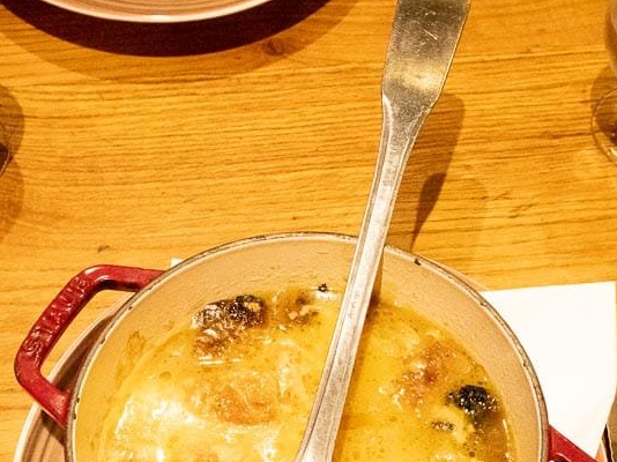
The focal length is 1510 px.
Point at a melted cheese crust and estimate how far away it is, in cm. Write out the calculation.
Pixel: (264, 422)
Opposite edges: (108, 422), (508, 457)
Apparent span = √((508 - 108)² + (457 - 422)²) = 402 px
Real span ≈ 16.2 cm
Distance = focal length · real span / apparent span = 1510 · 16.2 / 402 = 60.9 cm
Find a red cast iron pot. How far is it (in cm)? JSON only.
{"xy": [313, 270], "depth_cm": 62.1}
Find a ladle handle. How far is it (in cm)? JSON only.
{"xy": [399, 135], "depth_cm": 61.9}
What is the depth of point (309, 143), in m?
0.74
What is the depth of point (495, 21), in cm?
79.6
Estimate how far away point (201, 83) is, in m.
0.77
